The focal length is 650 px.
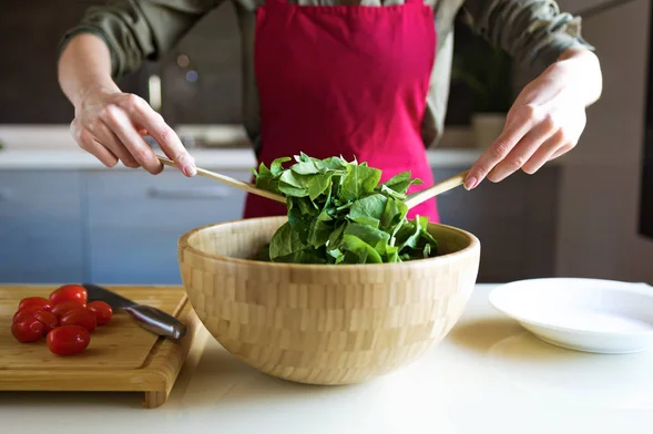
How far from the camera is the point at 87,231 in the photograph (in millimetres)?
2287

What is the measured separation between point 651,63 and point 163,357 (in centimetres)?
144

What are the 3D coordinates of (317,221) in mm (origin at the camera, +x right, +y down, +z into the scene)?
(-8, 5, 610)

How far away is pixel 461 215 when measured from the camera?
234 centimetres

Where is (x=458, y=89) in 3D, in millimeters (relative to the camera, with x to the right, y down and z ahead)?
(568, -551, 2789)

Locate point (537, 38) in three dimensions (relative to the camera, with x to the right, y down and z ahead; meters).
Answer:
(0.34, -0.29, 1.04)

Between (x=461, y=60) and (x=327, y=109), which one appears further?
(x=461, y=60)

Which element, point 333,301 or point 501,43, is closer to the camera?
point 333,301

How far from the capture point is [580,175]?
2.13m

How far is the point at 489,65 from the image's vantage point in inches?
106

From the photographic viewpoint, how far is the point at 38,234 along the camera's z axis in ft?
7.48

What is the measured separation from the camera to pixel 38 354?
2.06 ft

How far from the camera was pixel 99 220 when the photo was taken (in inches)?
89.7

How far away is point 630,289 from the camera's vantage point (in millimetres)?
816

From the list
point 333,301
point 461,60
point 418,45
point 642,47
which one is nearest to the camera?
point 333,301

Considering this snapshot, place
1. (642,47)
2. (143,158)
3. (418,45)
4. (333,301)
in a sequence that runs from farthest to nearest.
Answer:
(642,47)
(418,45)
(143,158)
(333,301)

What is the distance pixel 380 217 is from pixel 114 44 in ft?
2.14

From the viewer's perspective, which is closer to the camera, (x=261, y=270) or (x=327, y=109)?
(x=261, y=270)

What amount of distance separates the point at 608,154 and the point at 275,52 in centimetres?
118

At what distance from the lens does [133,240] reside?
2289mm

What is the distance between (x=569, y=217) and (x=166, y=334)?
6.03 ft

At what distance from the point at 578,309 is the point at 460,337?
16 centimetres

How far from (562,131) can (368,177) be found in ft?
0.85
